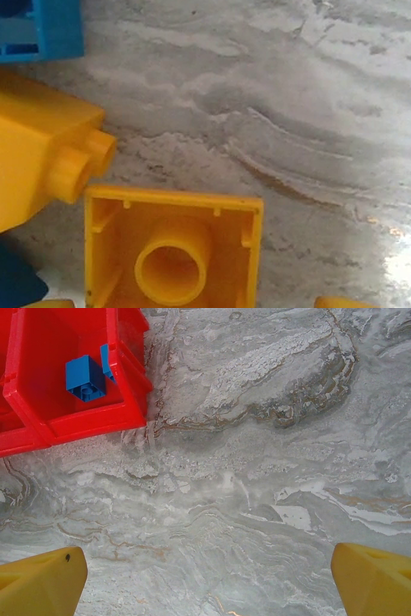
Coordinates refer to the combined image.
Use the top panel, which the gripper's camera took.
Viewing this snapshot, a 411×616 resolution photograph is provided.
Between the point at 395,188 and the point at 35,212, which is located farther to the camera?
the point at 395,188

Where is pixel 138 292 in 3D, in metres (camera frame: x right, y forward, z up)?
(-0.015, 0.106, -0.031)

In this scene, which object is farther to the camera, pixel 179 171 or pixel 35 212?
pixel 179 171

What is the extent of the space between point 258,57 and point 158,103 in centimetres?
2.3

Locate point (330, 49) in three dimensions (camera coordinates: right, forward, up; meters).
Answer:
(0.025, 0.096, 0.021)

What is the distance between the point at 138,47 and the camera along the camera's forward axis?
9.9cm

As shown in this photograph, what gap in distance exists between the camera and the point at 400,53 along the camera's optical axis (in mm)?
95

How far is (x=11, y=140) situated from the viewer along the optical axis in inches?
2.90

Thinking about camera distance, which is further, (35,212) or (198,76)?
(198,76)

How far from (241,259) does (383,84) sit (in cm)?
4.7

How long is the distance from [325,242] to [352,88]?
3.4 centimetres

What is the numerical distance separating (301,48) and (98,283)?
0.06 metres

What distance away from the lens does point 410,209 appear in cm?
10.2

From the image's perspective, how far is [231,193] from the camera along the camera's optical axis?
10.5cm

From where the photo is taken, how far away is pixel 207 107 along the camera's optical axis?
101 millimetres

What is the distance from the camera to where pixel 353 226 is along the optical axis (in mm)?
104

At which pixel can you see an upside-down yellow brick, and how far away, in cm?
(174,260), 10.1 cm

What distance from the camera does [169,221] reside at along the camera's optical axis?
0.10 metres
